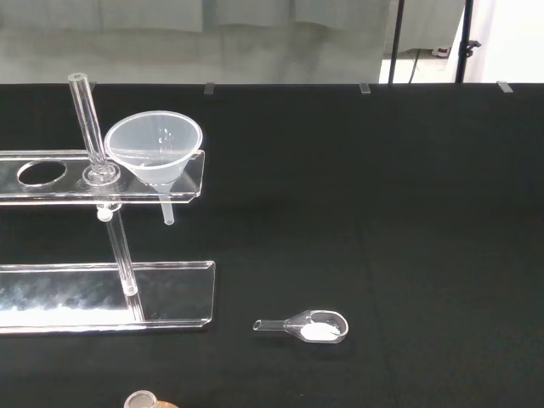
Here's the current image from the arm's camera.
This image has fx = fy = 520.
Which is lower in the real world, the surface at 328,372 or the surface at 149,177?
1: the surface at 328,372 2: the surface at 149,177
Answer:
1
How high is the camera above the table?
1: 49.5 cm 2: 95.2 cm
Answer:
1
